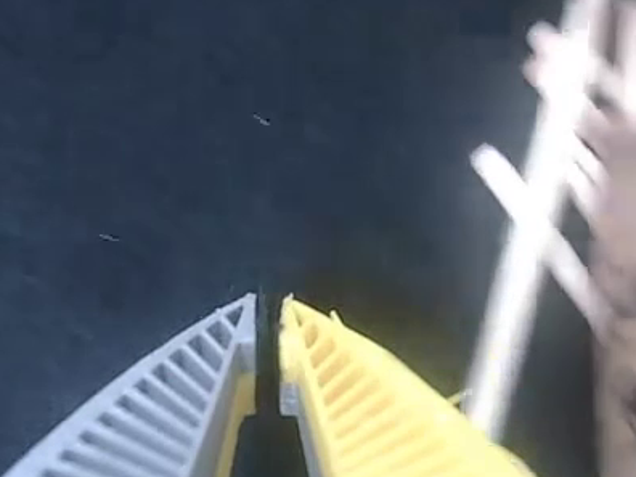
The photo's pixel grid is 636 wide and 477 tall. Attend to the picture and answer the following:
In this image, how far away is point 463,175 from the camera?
153mm

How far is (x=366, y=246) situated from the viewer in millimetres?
153

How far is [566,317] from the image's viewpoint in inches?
5.83

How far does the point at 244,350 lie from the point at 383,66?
6.9 cm

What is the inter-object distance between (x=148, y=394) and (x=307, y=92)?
0.075 metres

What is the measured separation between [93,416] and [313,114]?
0.080 meters

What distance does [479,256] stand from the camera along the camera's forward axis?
0.496 ft

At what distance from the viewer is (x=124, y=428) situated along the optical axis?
0.324 ft

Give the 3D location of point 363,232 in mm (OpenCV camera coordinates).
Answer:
(10, -1, 153)

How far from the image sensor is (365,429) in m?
0.100

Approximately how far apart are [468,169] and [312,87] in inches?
1.47

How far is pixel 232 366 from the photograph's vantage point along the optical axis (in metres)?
0.116

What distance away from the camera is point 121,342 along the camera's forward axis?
15.3 cm

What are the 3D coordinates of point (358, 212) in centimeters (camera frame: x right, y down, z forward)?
(0.9, -0.5, 15.3)

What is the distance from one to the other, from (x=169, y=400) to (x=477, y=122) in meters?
0.087

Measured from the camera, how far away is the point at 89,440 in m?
0.097

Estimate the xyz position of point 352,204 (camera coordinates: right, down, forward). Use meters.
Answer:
(0.007, -0.007, 0.153)

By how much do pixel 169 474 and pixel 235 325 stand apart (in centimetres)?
3.8
